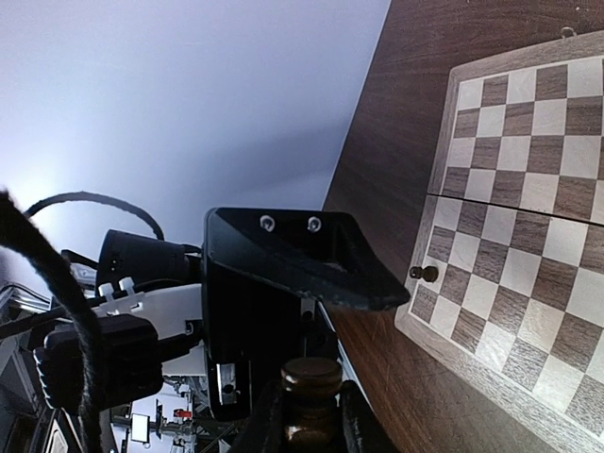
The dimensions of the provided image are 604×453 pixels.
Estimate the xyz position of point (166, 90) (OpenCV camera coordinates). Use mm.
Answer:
(-254, -242, 509)

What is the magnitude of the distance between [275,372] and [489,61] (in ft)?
1.02

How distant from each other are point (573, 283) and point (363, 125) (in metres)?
0.43

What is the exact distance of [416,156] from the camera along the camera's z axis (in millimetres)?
377

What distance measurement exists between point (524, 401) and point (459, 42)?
1.239ft

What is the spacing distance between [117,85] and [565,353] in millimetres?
697

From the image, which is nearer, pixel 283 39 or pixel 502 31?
pixel 502 31

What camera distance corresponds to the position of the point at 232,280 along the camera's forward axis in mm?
137

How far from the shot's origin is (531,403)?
15.6 centimetres

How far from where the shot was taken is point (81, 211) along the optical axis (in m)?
0.56

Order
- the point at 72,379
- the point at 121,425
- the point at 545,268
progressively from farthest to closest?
the point at 121,425, the point at 545,268, the point at 72,379

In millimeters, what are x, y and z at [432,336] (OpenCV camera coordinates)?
(116, 103, 267)

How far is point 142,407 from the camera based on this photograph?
2840 millimetres

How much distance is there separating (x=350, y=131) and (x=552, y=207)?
1.416 feet

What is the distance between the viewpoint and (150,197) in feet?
1.92

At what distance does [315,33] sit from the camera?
1.720 ft

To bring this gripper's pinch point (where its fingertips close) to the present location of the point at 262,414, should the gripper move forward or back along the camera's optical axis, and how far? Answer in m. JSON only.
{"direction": "back", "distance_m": 0.021}

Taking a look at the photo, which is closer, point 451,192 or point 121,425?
point 451,192

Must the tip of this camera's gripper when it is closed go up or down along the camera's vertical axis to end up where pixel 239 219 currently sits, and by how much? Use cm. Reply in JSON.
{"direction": "up", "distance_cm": 5.6}

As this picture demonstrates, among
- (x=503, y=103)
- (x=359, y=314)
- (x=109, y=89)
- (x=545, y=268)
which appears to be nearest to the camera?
(x=545, y=268)

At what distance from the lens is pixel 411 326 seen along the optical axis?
29.7 centimetres

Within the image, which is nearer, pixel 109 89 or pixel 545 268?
pixel 545 268

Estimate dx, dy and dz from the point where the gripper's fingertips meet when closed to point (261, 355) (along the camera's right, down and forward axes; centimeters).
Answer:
(-2.4, 1.0, 5.6)

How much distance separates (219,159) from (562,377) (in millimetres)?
594

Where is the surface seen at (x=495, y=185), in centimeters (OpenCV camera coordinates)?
(15.4, -3.1, 22.9)

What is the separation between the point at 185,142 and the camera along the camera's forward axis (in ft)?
1.83

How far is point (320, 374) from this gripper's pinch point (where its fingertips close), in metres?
0.02
